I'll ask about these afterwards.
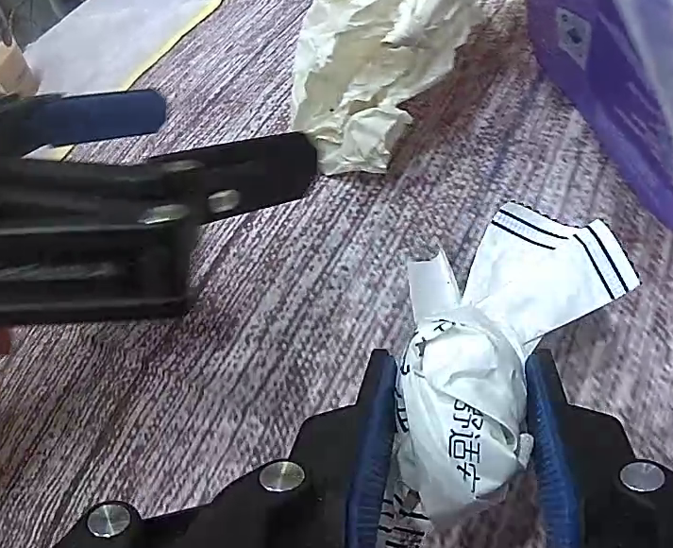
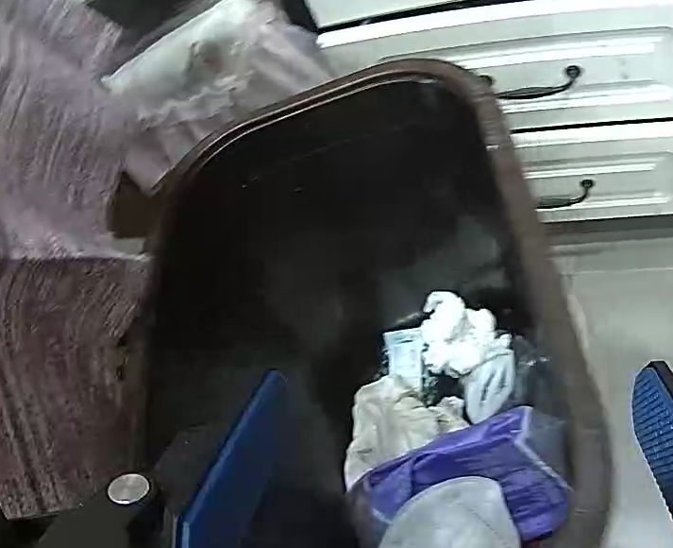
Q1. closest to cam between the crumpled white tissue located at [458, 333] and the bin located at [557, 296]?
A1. bin

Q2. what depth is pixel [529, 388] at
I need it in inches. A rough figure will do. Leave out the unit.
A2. 18

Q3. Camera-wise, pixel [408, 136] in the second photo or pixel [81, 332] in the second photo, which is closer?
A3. pixel [81, 332] in the second photo

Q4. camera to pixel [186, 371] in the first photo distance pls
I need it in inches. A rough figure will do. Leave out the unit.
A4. 8

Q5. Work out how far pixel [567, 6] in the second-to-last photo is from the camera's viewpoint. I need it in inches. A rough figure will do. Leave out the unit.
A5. 7

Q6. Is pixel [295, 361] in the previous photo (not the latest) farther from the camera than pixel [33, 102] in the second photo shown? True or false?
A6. False.

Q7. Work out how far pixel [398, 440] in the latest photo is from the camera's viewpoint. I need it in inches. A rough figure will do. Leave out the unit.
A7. 18

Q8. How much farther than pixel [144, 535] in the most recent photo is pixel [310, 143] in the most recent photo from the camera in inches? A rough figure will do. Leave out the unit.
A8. 11

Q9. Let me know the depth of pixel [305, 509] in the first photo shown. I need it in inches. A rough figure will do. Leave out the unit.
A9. 3

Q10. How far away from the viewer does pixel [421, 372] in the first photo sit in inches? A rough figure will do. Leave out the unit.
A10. 4

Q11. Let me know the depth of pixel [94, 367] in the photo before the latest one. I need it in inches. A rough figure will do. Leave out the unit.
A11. 8

